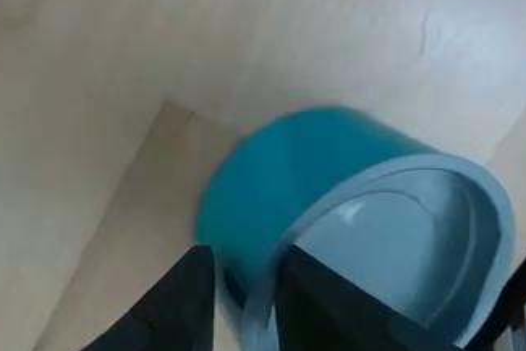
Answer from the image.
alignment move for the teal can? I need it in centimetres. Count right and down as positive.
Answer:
1.7, -2.0
